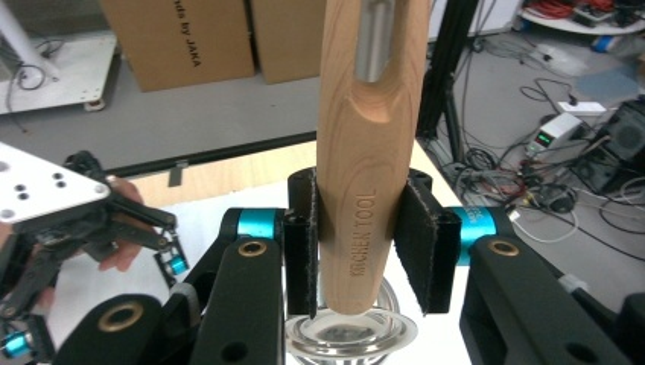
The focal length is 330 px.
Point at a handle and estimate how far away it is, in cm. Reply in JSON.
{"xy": [368, 102], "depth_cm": 7.7}
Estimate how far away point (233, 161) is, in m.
0.598
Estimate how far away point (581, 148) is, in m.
1.471
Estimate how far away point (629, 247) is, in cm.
121.2
